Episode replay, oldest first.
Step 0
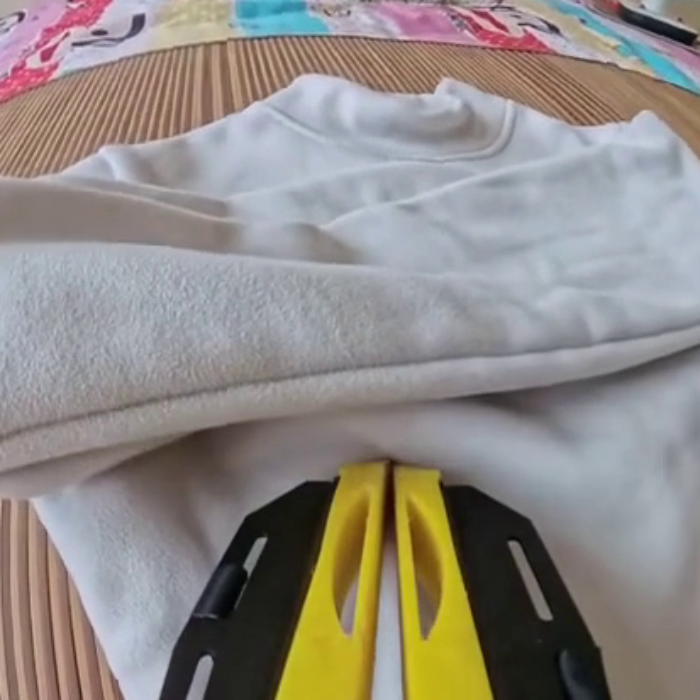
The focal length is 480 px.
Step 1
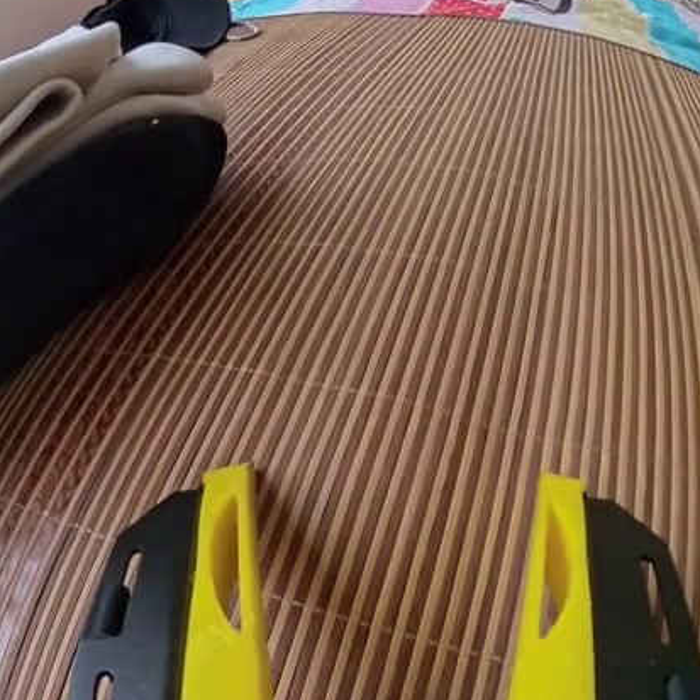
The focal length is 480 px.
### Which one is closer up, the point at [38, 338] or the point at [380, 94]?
the point at [38, 338]

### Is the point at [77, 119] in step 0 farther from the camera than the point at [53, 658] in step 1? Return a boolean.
true

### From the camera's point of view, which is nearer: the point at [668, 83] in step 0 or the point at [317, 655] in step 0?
the point at [317, 655] in step 0

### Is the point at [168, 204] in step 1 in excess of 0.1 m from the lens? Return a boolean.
true

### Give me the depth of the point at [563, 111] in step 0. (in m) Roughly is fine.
0.42 m

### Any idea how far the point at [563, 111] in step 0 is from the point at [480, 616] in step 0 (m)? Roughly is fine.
0.49 m

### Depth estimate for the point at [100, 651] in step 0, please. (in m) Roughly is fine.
0.11 m

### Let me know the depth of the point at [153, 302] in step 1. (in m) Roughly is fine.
0.25 m

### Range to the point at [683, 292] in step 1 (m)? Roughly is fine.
0.22 m

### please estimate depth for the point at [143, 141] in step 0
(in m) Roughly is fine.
0.32 m

